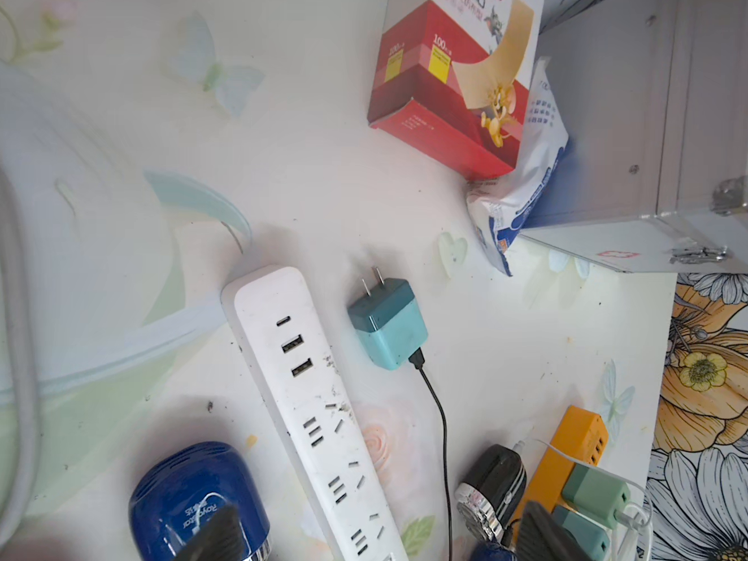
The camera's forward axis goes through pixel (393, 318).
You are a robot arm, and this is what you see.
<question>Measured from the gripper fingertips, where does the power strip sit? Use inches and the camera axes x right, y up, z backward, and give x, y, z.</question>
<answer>(-2.3, 2.1, -4.0)</answer>
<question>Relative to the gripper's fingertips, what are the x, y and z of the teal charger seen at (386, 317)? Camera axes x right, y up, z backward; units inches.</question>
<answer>(0.1, 1.9, -5.7)</answer>
